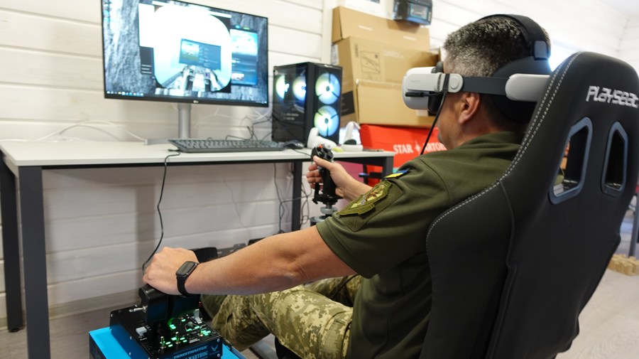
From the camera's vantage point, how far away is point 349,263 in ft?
2.38

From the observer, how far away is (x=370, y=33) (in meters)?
2.70

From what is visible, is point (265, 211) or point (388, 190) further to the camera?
point (265, 211)

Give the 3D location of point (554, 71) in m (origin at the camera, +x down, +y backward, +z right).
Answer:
(-0.15, -0.58, 0.32)

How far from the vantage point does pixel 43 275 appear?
1.18 m

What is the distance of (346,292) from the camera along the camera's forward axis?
1320 millimetres

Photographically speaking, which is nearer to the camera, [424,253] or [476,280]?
[476,280]

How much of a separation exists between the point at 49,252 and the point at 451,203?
1.90 metres

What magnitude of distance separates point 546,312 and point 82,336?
1.80m

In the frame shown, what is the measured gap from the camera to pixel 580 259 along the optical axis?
0.70m

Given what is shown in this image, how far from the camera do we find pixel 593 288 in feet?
2.74

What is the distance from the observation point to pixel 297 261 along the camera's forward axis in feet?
2.62

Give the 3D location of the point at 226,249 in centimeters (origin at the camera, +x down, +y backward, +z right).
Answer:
(36, -216, -47)

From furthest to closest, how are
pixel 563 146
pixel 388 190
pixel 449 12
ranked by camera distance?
1. pixel 449 12
2. pixel 388 190
3. pixel 563 146

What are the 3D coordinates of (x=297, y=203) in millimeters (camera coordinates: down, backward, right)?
(149, -2619, -133)

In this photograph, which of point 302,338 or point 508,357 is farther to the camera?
point 302,338

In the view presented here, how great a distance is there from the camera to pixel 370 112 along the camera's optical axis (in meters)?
2.58

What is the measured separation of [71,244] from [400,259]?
5.84 ft

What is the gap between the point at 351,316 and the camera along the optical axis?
1.00 metres

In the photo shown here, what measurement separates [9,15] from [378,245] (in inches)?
71.7

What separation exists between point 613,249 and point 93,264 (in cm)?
206

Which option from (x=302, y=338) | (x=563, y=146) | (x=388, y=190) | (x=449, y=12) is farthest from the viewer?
(x=449, y=12)

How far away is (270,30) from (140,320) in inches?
69.0
